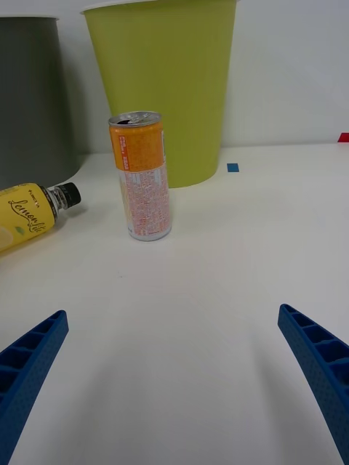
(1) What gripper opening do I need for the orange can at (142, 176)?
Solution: 50 millimeters, roughly.
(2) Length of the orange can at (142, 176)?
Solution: About 138 millimeters, I think.
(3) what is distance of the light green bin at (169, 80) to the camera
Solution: It's 345 millimeters away.
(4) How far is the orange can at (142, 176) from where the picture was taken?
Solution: Estimated at 283 millimeters.
